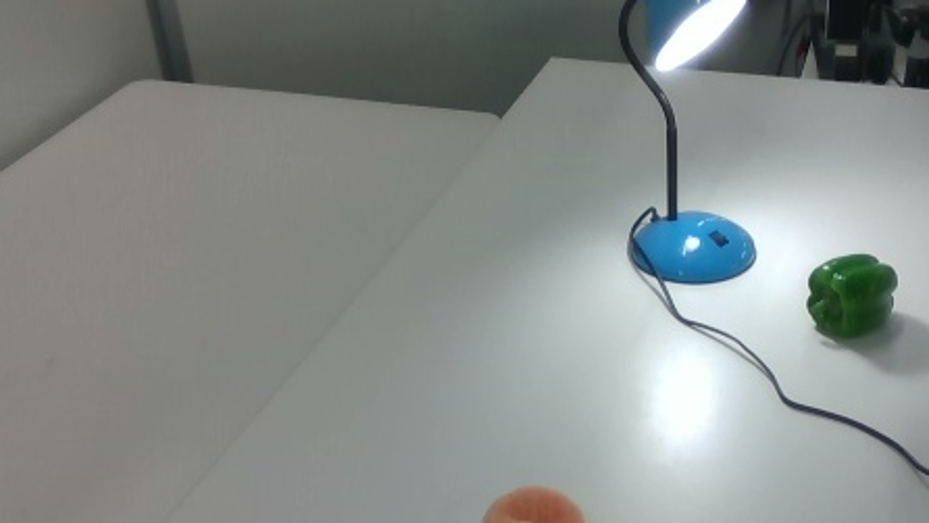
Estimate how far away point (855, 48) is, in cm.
99.7
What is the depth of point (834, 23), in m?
0.973
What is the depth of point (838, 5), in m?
0.964
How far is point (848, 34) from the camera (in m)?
0.973
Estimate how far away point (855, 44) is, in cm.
99.4
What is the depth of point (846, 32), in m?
0.973
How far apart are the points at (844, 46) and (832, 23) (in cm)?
3.2
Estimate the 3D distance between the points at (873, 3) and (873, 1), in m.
0.002
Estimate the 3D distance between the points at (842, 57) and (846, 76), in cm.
1.7
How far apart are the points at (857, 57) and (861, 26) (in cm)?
4.3
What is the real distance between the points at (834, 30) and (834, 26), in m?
0.003
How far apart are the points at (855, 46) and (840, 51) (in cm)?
1.2
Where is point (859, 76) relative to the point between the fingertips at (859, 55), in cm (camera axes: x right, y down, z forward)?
-1.0, 2.8, -4.0
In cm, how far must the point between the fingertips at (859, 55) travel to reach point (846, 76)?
5.5
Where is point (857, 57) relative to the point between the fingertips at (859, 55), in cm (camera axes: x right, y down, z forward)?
-1.4, 1.6, -5.2
